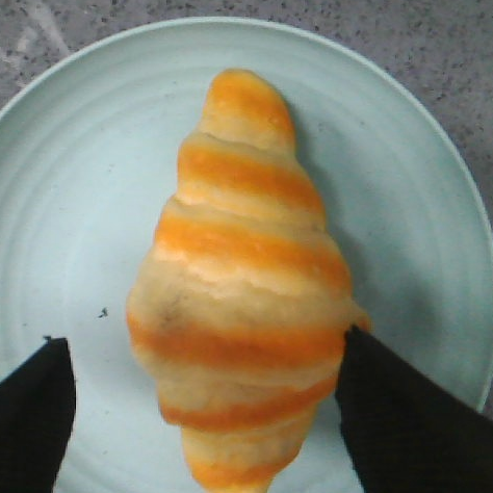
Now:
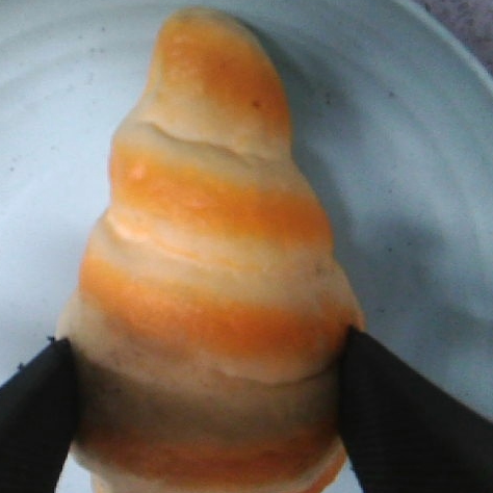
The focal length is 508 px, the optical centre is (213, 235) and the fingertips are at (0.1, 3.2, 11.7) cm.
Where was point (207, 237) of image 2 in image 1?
[242, 196]
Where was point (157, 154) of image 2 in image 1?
[211, 147]
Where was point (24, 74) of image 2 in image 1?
[124, 109]
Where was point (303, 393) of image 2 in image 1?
[304, 301]
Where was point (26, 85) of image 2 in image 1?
[124, 117]
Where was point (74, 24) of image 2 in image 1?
[157, 79]
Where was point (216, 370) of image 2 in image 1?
[246, 281]
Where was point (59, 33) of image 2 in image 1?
[148, 85]
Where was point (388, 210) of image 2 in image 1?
[370, 214]
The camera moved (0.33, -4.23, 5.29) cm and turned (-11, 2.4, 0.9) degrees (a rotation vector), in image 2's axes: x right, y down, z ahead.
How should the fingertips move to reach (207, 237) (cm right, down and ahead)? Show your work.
Match in image 1: (242, 196)
Lens distortion: small
With the camera's turn undone = (242, 196) rotated by (11, -2.4, -0.9) degrees = (220, 95)
Disparity in y = 95 - 237 = -142 px
Pixels from centre = 95 - 235 = -140 px
Depth = (focal length * move down - pixels from centre * move ahead) / disparity = (508 * (-4.23) - (-140) * 5.29) / (-142) = (-2148.84 - (-740.6)) / (-142) = -1408.24 / (-142) = 9.9 cm
Right of the camera = (x - centre x) * depth / focal length = (207 - 213) * 9.9 / 508 = -0.1 cm
Down from the camera = (y - centre y) * depth / focal length = (237 - 235) * 9.9 / 508 = 0.0 cm
From the fingertips = (right, down, depth) - fingertips = (-0.1, 0.0, 9.9) - (0.1, 3.2, 11.7) = (-0.2, -3.2, -1.8) cm
Between the fingers? no
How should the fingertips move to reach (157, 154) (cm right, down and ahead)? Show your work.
Match in image 1: (211, 147)
Lens distortion: small
With the camera's turn undone = (211, 147) rotated by (11, -2.4, -0.9) degrees = (187, 42)
Disparity in y = 42 - 154 = -112 px
Pixels from centre = 42 - 235 = -193 px
Depth = (focal length * move down - pixels from centre * move ahead) / disparity = (508 * (-4.23) - (-193) * 5.29) / (-112) = (-2148.84 - (-1020.97)) / (-112) = -1127.87 / (-112) = 10.1 cm
Right of the camera = (x - centre x) * depth / focal length = (157 - 213) * 10.1 / 508 = -1.1 cm
Down from the camera = (y - centre y) * depth / focal length = (154 - 235) * 10.1 / 508 = -1.6 cm
From the fingertips = (right, down, depth) - fingertips = (-1.1, -1.6, 10.1) - (0.1, 3.2, 11.7) = (-1.2, -4.8, -1.6) cm
Between the fingers? no
